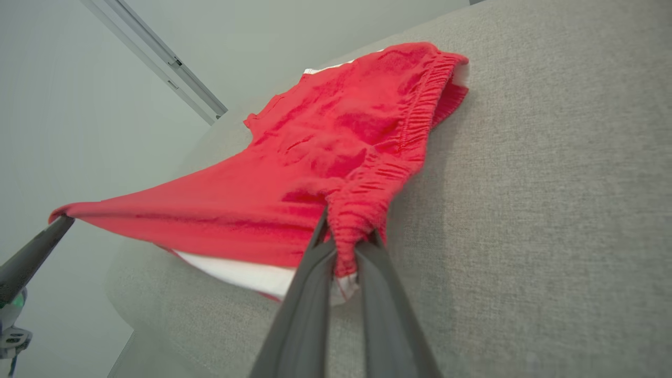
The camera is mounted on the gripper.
pixel <262, 155> camera range (cm): 26.7
farther-by pixel <220, 306> vs pixel <626, 176> (cm): 11.1
pixel <625, 127> depth estimate (cm): 13.5
pixel <486, 252> depth (from camera) (cm): 13.9
pixel <562, 184> z distance from camera (cm): 13.7
pixel <450, 328> camera range (cm): 13.1
straight-line distance pixel <625, 127> to pixel <626, 176> (cm): 3.4
estimated 3D distance, pixel <486, 252> to pixel <562, 184> (cm): 5.5
